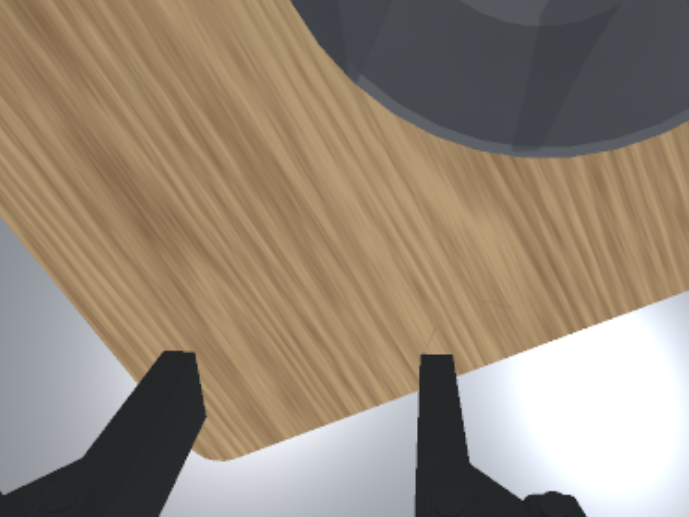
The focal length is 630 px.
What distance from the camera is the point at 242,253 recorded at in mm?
215

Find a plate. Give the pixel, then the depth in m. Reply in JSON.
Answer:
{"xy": [532, 8], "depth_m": 0.162}

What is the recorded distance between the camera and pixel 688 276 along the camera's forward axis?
196mm

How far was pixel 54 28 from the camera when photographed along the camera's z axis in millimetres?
189

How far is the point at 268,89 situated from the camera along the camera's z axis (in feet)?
0.616

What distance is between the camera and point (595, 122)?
0.158 m

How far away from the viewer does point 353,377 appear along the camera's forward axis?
23.3 centimetres

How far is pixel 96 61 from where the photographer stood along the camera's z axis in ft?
0.629

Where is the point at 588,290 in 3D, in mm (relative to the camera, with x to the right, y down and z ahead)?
(82, 11, 204)

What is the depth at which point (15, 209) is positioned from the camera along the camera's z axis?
21.9 cm

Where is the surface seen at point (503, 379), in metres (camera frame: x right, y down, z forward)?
(0.058, 0.044, 0.225)
